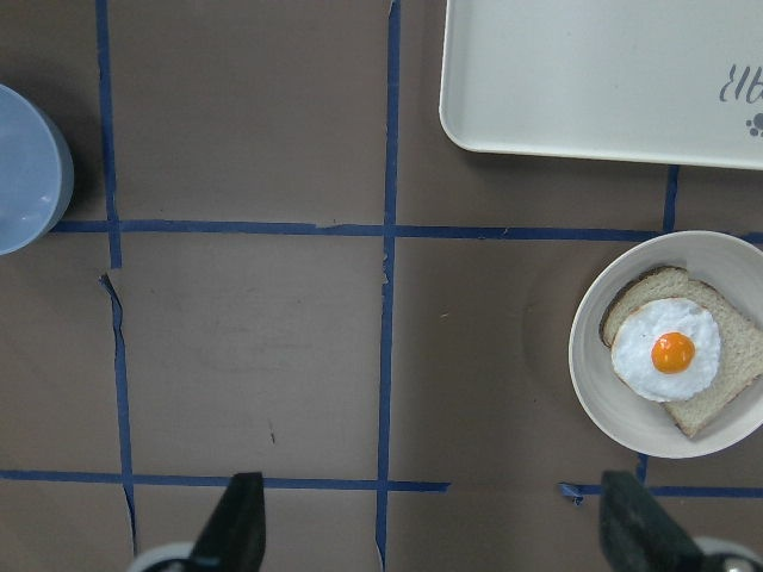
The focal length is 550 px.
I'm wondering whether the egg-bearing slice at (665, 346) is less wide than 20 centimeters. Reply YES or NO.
YES.
